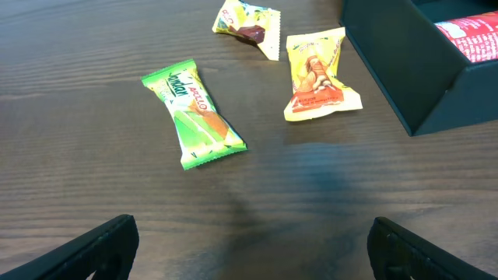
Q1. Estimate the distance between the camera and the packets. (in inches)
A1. It's 8.8 in away.

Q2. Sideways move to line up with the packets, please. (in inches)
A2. Looks like 1.9 in to the left.

